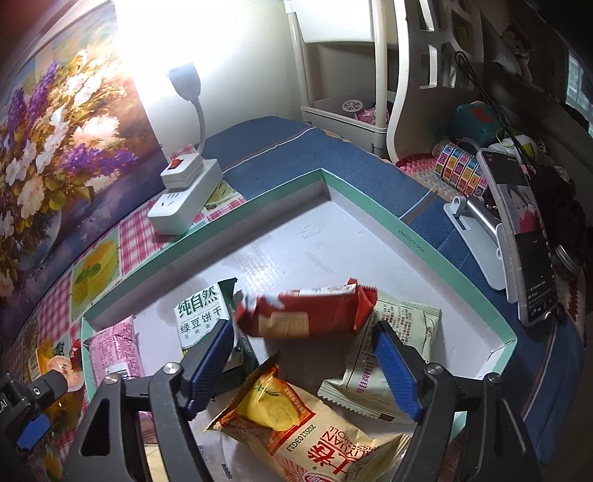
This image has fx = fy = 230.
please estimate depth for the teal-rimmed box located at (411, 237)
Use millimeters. Roughly 158 millimeters
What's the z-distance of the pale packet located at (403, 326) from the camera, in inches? Roughly 4.9 inches
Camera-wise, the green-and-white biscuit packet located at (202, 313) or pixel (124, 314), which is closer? The green-and-white biscuit packet located at (202, 313)
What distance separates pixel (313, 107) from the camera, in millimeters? Roughly 428 millimeters
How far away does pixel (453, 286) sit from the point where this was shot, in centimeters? Roughly 13.9 centimeters
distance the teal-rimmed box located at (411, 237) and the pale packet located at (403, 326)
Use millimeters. Roughly 70 millimeters
